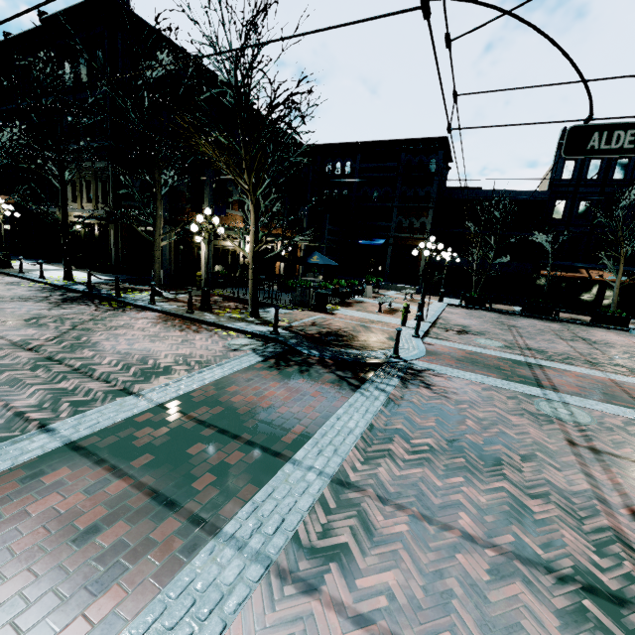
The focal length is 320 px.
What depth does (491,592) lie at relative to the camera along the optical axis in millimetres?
2725

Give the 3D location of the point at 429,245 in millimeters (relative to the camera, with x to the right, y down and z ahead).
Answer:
(4644, -2993, 13211)

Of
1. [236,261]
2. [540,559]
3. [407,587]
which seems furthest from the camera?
[236,261]

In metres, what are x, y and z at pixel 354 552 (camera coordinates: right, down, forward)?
(0.35, 2.19, 2.97)

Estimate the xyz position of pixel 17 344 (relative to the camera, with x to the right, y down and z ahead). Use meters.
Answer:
(-6.79, 0.62, 7.18)

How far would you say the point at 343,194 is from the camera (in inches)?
1120

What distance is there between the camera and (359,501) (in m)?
3.59

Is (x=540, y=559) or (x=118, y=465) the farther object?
(x=118, y=465)

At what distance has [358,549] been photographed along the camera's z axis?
3.01m

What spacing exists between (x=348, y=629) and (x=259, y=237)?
10253 mm

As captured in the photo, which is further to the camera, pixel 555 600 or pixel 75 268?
pixel 75 268

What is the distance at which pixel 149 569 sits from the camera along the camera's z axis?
2.63 metres

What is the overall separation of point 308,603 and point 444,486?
7.32 ft

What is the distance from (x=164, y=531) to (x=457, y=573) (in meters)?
2.72

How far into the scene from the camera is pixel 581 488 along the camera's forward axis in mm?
4188

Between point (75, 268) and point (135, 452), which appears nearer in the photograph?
point (135, 452)

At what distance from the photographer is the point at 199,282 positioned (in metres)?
16.4

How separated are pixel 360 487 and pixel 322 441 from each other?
0.98m

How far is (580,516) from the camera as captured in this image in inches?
146

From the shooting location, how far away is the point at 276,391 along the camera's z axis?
612cm

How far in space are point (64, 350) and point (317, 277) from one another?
54.6ft

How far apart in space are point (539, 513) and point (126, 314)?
1185 cm

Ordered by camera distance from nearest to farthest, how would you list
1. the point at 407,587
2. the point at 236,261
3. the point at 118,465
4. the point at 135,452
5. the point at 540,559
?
the point at 407,587 → the point at 540,559 → the point at 118,465 → the point at 135,452 → the point at 236,261
